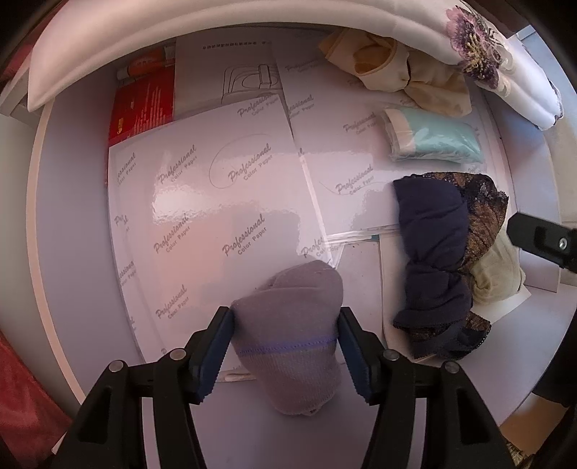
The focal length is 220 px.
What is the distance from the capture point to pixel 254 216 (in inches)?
4.59

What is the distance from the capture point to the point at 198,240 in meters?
0.117

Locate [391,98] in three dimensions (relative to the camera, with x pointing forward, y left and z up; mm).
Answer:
(112, -72, 104)

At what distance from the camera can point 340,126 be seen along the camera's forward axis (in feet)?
0.367

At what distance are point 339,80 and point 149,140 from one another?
128mm

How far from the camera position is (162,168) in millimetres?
112

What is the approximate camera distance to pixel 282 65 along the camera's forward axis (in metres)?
0.109

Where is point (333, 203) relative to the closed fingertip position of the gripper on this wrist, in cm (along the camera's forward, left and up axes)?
(-1.5, -2.6, 6.1)

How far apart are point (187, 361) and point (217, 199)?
0.276 ft

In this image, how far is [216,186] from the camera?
11.4cm

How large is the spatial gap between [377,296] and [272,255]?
0.215 feet

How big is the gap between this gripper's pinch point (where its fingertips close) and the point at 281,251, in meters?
0.037

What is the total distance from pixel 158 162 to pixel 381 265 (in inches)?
5.72

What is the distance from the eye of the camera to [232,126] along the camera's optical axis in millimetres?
111

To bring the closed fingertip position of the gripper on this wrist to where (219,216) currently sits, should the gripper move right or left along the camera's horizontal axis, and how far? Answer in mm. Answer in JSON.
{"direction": "left", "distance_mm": 36}

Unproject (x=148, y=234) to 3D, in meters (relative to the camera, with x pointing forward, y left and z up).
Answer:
(0.115, 0.083, 0.010)

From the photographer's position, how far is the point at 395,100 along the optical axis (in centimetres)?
11.2

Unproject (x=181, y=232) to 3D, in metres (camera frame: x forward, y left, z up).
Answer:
(0.116, 0.059, 0.011)

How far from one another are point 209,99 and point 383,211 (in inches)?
4.96

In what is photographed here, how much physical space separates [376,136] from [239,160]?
0.082m

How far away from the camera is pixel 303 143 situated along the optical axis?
0.112 m
